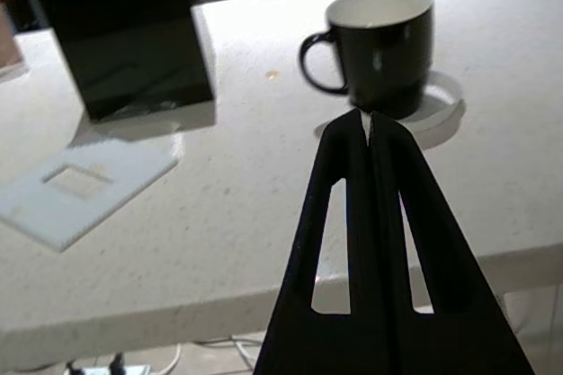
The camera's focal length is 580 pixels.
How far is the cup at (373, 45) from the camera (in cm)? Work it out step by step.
Real size ≈ 10.0 cm
Edges: (318, 33), (431, 59)
Apparent size = sqrt((431 - 318)^2 + (59 - 33)^2) = 116 px
Depth = focal length * real size / apparent size = 580 * 10.0 / 116 = 50.0 cm
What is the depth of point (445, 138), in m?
0.499
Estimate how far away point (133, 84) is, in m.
0.595
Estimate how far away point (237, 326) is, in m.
0.396
